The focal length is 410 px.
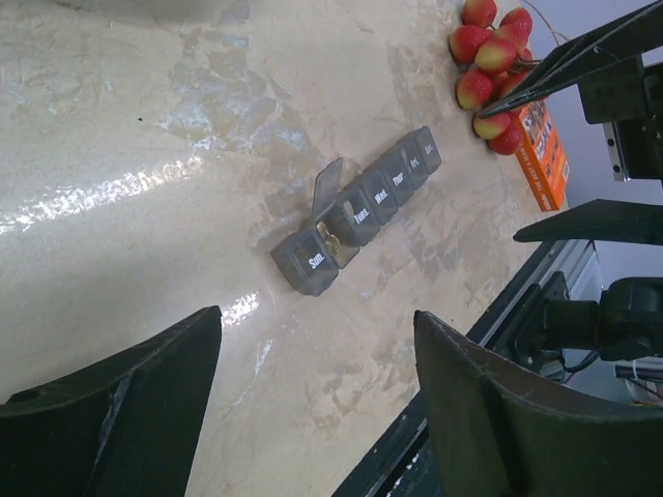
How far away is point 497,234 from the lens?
493 mm

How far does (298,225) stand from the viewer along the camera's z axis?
0.284 m

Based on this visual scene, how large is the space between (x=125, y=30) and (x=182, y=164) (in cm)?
7.5

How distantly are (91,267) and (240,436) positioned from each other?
0.421 feet

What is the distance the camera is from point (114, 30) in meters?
0.211

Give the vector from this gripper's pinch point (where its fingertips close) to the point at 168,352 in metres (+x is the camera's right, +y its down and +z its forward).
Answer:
(-0.034, 0.001, -0.048)

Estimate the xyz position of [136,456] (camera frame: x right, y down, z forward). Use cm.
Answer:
(-4.2, 4.3, 8.4)

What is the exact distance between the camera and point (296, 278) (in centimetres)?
25.7

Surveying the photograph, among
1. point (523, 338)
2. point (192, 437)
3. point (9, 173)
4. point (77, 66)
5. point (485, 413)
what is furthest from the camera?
point (523, 338)

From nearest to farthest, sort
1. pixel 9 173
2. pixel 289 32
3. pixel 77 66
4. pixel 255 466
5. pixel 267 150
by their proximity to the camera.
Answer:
1. pixel 9 173
2. pixel 77 66
3. pixel 255 466
4. pixel 267 150
5. pixel 289 32

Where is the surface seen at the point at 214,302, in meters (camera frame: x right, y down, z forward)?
(-0.072, 0.030, 0.236)

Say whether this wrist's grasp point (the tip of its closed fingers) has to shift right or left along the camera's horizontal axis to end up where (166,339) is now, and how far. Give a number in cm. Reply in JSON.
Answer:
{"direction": "left", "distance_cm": 3.8}

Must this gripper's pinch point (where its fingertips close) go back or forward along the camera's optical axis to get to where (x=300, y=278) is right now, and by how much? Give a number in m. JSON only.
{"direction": "forward", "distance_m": 0.106}

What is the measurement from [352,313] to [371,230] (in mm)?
66

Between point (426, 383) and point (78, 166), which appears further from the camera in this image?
point (78, 166)

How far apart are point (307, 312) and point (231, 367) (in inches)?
2.57

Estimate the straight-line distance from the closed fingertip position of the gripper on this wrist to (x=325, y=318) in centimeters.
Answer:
14.7

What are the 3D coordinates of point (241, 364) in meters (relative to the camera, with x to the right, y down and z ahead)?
(-0.059, 0.069, 0.245)

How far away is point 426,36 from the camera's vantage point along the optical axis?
419 millimetres

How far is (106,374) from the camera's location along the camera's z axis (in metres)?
0.085

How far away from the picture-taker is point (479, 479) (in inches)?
3.26

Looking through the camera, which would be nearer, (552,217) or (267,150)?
(267,150)

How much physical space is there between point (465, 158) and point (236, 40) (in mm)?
286

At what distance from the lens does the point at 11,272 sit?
0.174 m

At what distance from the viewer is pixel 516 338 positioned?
481mm

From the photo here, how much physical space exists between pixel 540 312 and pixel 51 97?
543 millimetres

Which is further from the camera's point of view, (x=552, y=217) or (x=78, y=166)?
(x=552, y=217)
